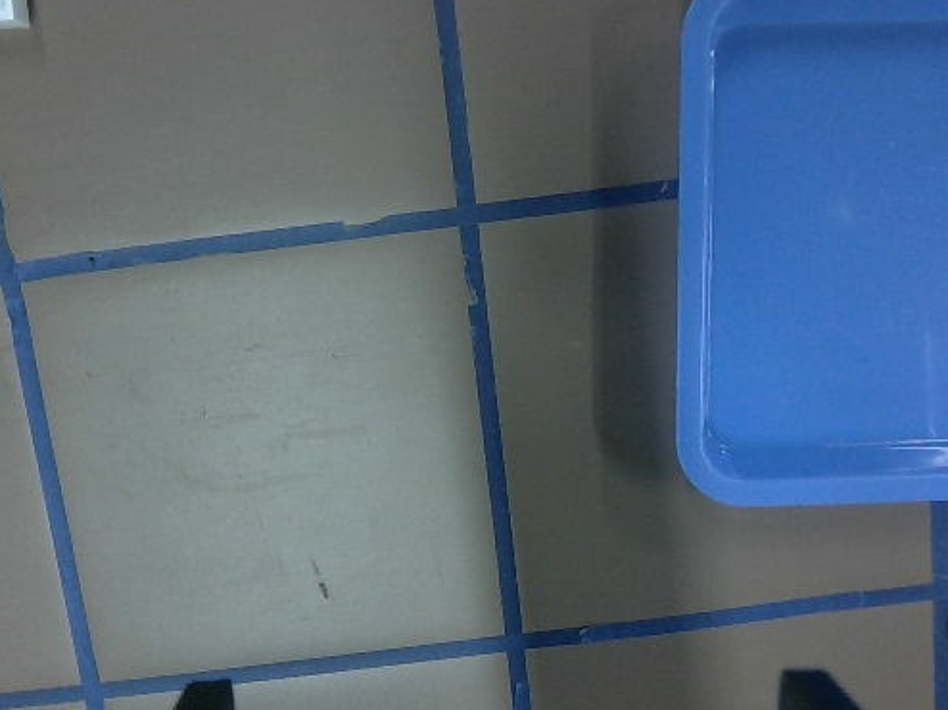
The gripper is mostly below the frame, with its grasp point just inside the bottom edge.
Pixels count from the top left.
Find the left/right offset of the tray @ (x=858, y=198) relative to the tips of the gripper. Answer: In the left-right direction, the tray @ (x=858, y=198) is displaced from the claw by 8.1 in right.
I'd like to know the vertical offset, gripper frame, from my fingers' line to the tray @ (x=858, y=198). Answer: To bring the jaws onto the tray @ (x=858, y=198) vertically in the wrist view, the gripper should travel 4.5 in up.
